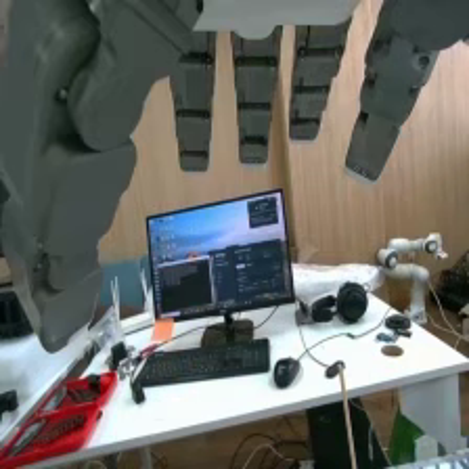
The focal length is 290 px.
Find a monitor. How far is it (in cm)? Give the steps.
Pixel: (225, 258)
Endpoints: (152, 271), (288, 256)
Span in the image = sqrt((288 - 152)**2 + (271 - 256)**2) = 137 px
True span ~ 51.6 cm
Distance = focal length * true span / span in the image = 290 * 51.6 / 137 = 109.2 cm
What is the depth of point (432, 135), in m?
2.727
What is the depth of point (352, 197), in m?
2.624
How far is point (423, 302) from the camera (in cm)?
247.6
